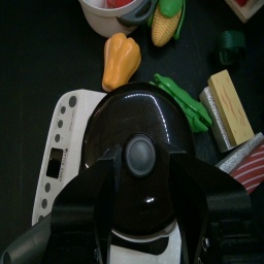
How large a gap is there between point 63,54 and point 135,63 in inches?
4.87

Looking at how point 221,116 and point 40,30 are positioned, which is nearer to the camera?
point 221,116

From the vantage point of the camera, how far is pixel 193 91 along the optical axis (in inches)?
9.87

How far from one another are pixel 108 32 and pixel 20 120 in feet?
0.551

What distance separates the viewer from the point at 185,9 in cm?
28.5

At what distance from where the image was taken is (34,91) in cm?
25.0

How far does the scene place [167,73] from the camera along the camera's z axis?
0.257 metres

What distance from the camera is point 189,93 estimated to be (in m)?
0.250

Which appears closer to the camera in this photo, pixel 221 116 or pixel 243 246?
pixel 243 246

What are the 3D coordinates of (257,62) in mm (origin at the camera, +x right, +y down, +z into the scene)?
(203, -84, 261)

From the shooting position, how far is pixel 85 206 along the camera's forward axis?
0.233ft

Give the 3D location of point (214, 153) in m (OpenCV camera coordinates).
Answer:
(0.116, 0.024, 0.230)

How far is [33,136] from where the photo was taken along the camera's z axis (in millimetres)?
234

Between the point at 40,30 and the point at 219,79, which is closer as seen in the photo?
the point at 219,79

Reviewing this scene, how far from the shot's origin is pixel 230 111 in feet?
0.699

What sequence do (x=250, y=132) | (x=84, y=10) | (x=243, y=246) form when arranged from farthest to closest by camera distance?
1. (x=84, y=10)
2. (x=250, y=132)
3. (x=243, y=246)

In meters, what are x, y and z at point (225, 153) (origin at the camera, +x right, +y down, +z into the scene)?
(0.132, 0.024, 0.230)

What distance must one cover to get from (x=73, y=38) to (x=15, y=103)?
11.9 centimetres

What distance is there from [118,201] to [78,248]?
0.078m

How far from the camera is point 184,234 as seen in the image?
10.1 centimetres

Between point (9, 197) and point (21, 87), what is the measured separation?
12.4 cm

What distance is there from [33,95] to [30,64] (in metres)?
0.043

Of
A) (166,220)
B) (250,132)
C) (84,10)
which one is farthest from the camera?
(84,10)
